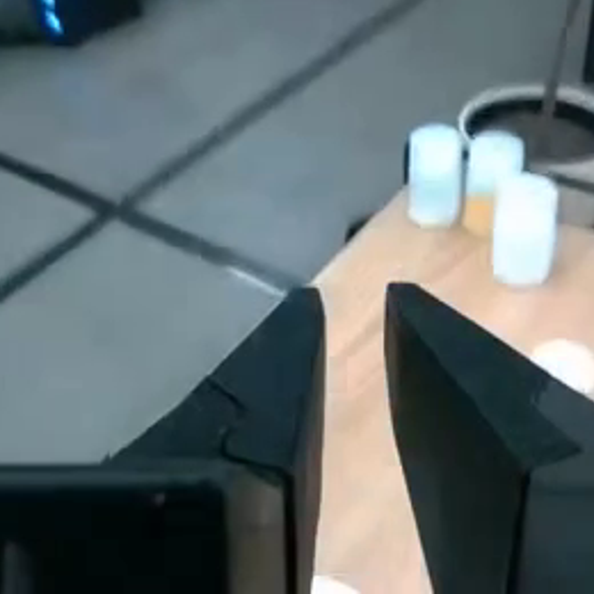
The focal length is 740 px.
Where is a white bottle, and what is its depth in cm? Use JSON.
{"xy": [435, 145], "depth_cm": 46.5}
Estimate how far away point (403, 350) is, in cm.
9.2
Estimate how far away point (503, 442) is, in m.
0.063
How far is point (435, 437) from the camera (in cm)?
8.1
